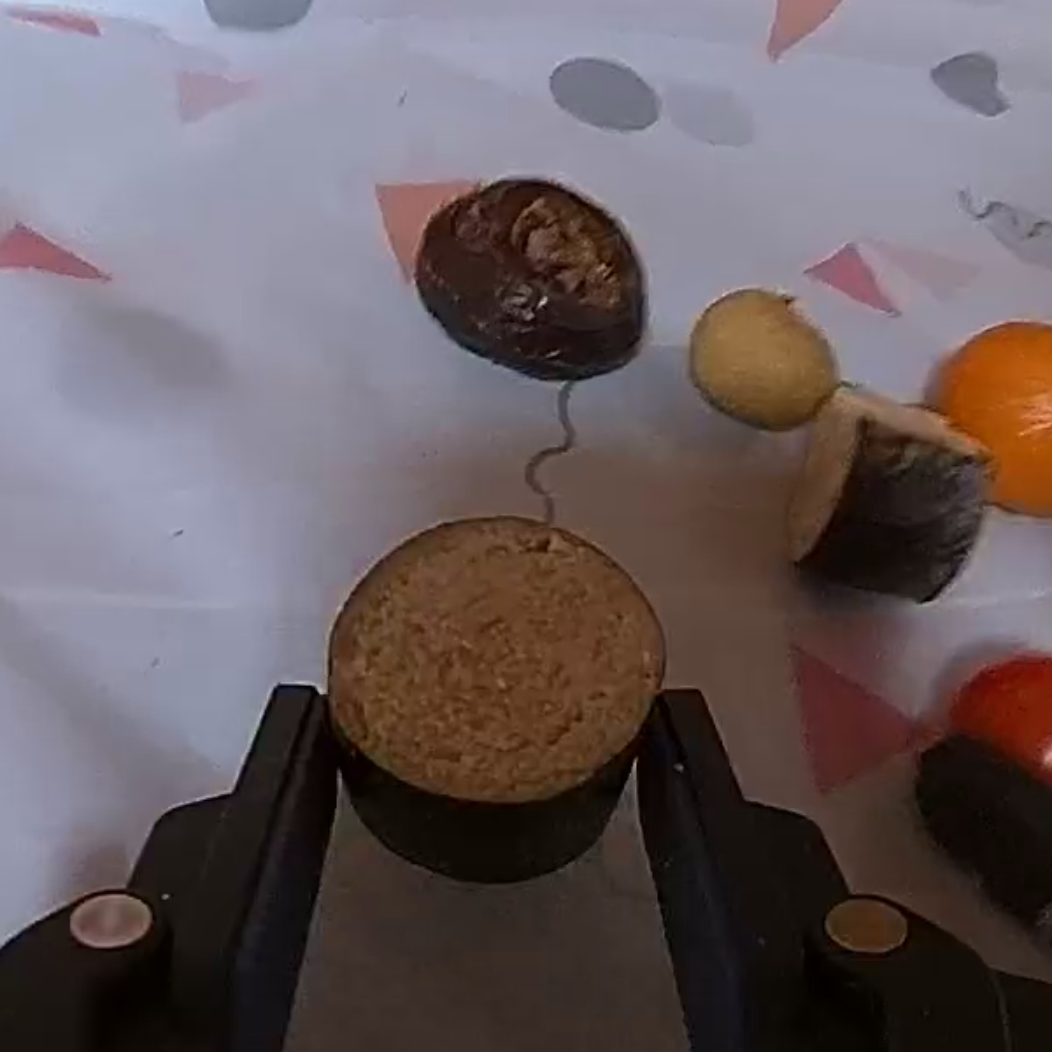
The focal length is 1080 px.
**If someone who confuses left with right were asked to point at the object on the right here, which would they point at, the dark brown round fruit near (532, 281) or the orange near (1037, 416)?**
The dark brown round fruit.

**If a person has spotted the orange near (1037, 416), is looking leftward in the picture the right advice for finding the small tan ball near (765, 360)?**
Yes.

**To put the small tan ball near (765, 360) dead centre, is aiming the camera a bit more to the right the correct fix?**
Yes.

